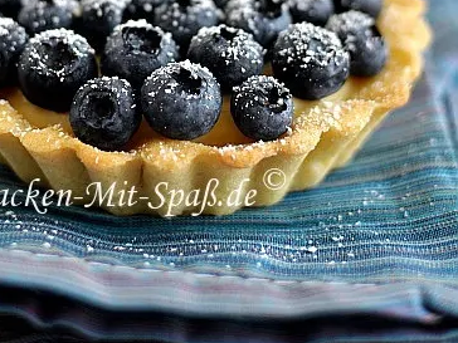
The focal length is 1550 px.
<question>How wide do my fingers need to spread to hold the blueberry at (55,68)? Tell me briefly.</question>
<answer>The blueberry at (55,68) has a width of 1.5 centimetres.</answer>
